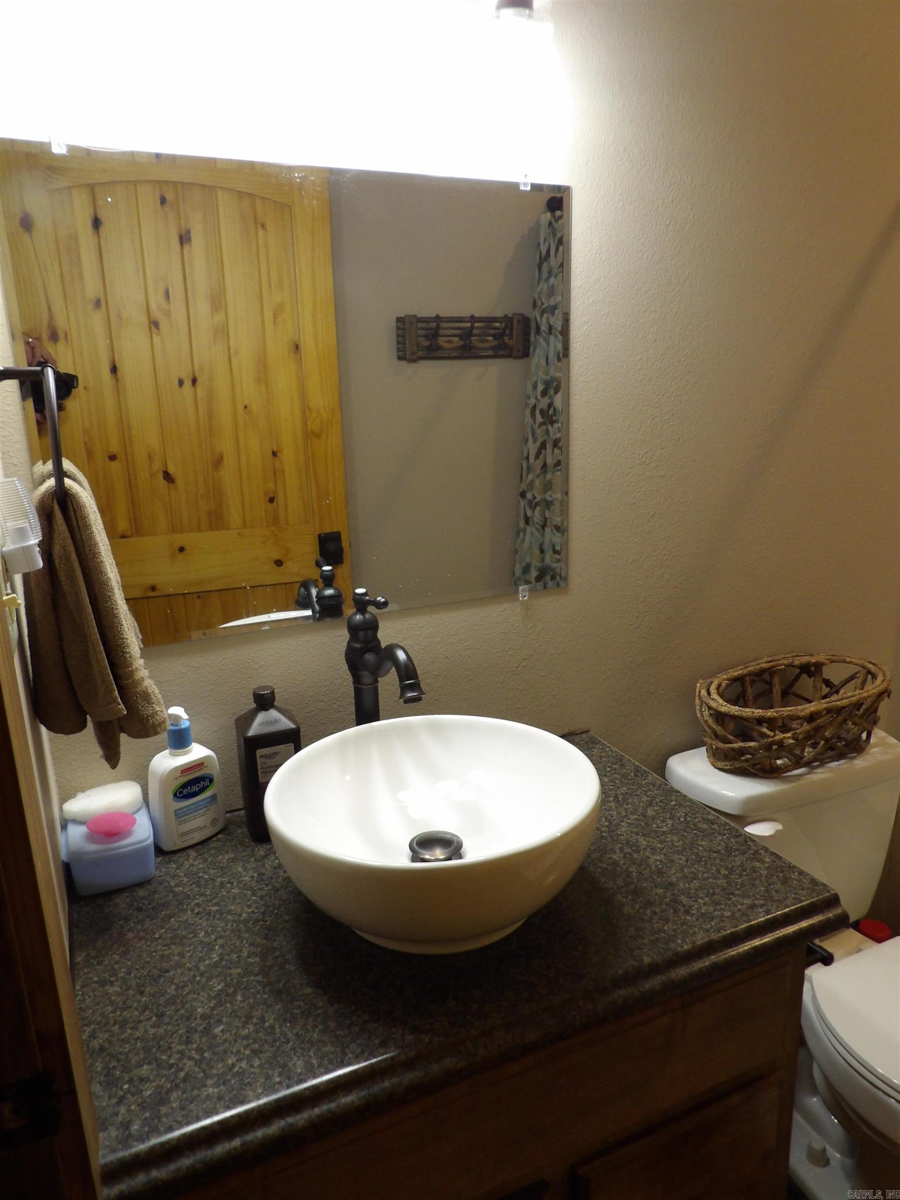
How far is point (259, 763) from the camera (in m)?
1.129
